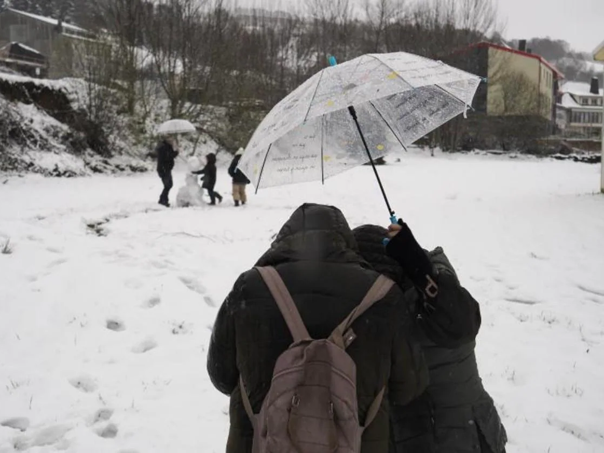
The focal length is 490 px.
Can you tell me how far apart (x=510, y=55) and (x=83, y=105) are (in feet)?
136

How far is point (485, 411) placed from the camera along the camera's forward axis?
216 cm

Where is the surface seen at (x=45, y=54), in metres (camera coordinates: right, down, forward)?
(-30.12, -20.23, 57.58)

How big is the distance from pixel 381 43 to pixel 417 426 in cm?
5527

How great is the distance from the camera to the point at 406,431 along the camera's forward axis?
215 centimetres

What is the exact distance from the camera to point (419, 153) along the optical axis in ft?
135

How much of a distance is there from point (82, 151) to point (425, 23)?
39298 mm

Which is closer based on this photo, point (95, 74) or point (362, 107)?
point (362, 107)

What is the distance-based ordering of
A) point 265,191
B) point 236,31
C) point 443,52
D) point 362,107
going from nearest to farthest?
point 362,107
point 265,191
point 236,31
point 443,52

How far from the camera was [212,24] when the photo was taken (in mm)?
35140

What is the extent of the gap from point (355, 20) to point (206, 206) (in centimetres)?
4535

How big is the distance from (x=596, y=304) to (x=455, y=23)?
50.3 m

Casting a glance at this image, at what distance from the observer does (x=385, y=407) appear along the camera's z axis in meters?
1.87

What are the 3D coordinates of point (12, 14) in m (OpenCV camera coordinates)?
(-35.73, -26.13, 60.51)

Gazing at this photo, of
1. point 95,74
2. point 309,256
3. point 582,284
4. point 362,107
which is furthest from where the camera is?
point 95,74

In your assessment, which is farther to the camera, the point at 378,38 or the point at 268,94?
the point at 378,38

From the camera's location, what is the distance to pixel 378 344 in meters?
1.80

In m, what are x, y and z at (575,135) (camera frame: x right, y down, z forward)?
(27.41, -9.15, 49.53)

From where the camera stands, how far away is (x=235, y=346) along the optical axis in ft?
6.44

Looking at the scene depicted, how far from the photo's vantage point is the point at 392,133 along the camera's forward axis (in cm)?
360

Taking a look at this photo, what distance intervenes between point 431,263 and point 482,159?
1552 inches

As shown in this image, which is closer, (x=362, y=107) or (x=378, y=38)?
(x=362, y=107)

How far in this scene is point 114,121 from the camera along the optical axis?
2733 cm
